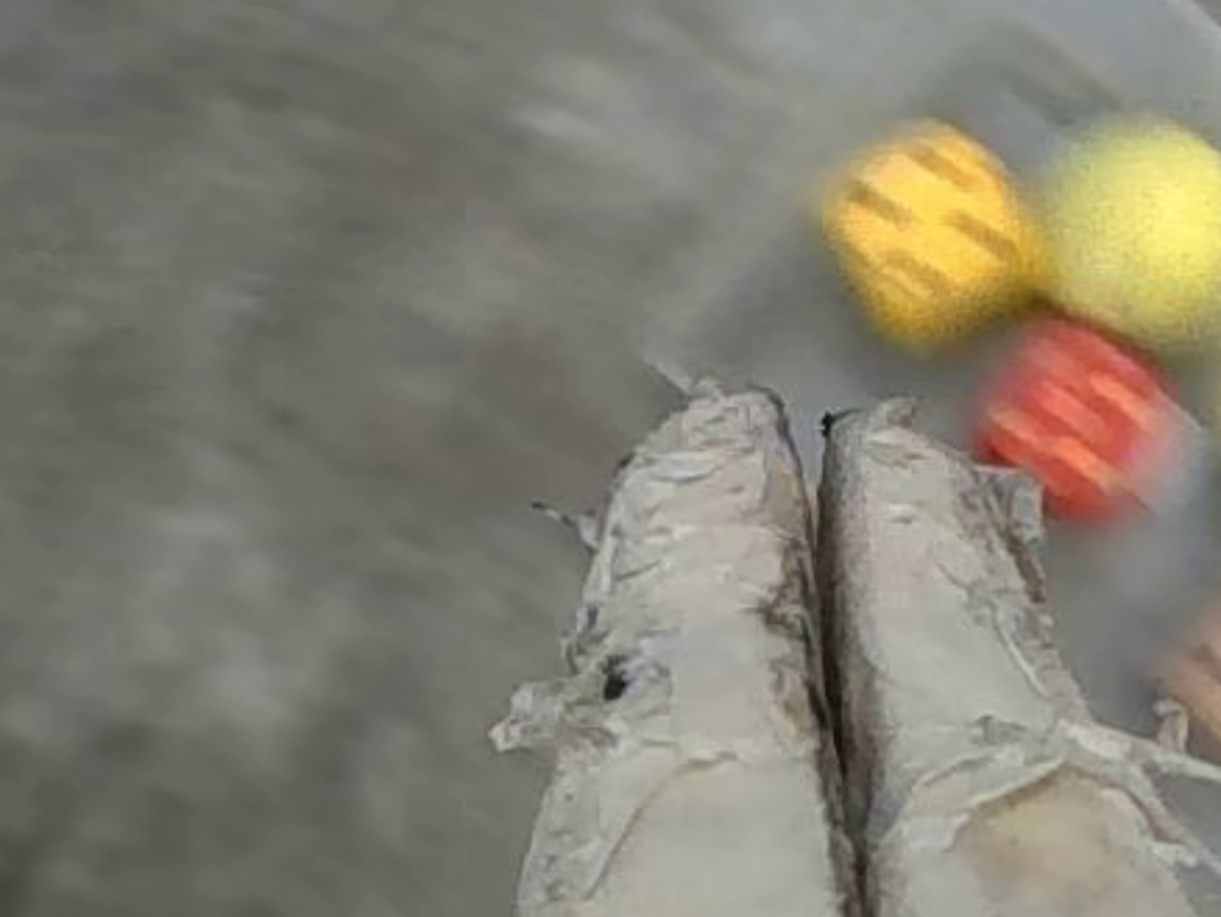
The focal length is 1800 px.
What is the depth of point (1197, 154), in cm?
51.5
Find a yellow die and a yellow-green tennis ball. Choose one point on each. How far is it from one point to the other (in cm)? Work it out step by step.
Yellow die: pixel (935, 238), depth ≈ 52.1 cm
Yellow-green tennis ball: pixel (1147, 196), depth ≈ 51.2 cm
Difference across the image ≈ 6.0 cm
Depth difference = 52.1 − 51.2 = 0.9 cm
Distance = √(difference across the image² + depth difference²) = √(6.0² + 0.9²) = 6.1 cm
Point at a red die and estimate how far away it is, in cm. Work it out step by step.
Position in the image: (1071, 413)
Edges: (992, 376), (1153, 466)
Size in pixels = √((1153 − 992)² + (466 − 376)²) = 184 px
Actual size ≈ 5.4 cm
Distance = focal length × actual size ÷ size in pixels = 1800 × 5.4 ÷ 184 = 52.8 cm
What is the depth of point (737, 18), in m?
0.580
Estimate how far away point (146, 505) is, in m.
0.589
